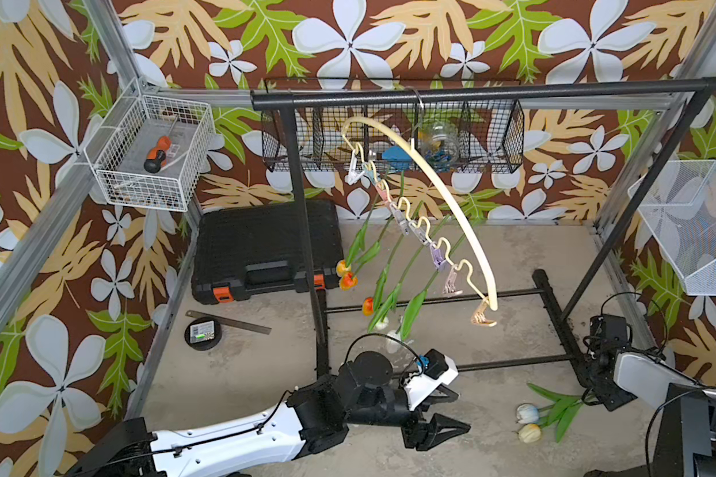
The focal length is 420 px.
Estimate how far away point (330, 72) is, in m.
0.92
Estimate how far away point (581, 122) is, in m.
1.02
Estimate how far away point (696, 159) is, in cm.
89.5
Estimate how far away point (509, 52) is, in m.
0.89
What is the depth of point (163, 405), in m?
0.90
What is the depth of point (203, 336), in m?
0.97
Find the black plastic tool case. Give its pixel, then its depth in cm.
(246, 248), 106.8 cm
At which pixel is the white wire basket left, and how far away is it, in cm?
(149, 153), 81.8 cm
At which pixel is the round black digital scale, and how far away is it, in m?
(202, 334), 0.977 m
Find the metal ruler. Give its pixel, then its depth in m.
(238, 324), 1.018 m
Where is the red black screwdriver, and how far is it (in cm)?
(155, 161), 81.0 cm
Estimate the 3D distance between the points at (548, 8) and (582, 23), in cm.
8.4
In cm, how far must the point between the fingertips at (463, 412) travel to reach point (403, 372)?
14.6
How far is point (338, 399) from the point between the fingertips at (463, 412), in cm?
22.2
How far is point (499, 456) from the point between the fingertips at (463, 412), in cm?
23.0
